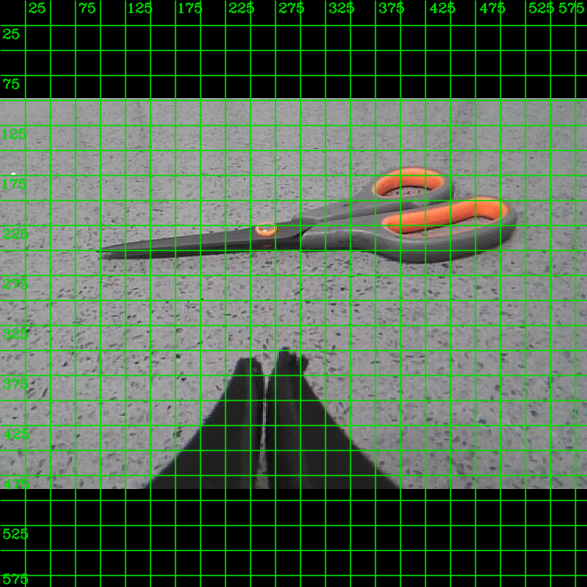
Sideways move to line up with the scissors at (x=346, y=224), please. 4.1 cm to the right.
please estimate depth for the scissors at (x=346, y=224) 23.8 cm.
